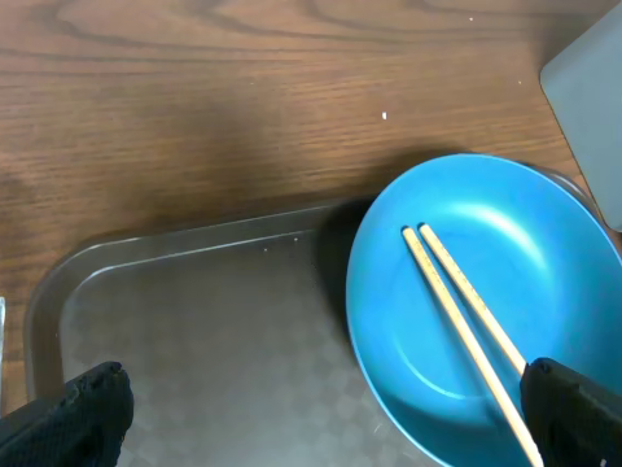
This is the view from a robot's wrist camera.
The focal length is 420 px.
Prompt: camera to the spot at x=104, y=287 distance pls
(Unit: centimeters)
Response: Approximately 25.8 centimeters.

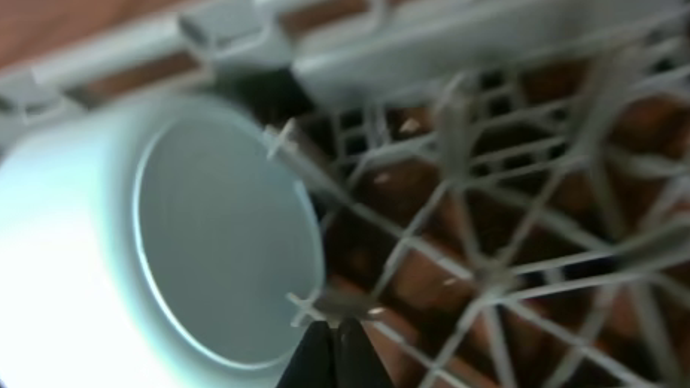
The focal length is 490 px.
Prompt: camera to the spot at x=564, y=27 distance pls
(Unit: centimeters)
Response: Approximately 20.4 centimeters.

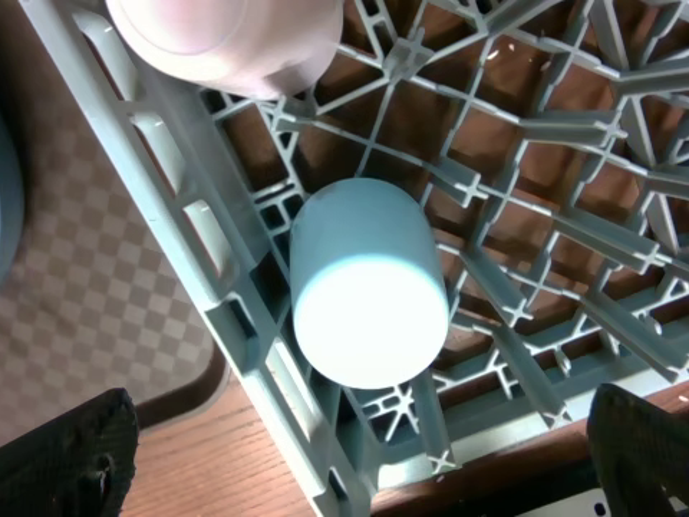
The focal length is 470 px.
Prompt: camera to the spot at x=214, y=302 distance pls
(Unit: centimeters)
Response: Approximately 17.6 centimeters.

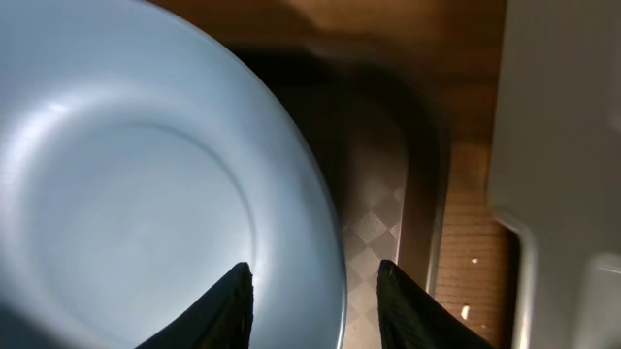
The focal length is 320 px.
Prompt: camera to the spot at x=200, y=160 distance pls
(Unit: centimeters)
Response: Approximately 14.8 centimeters.

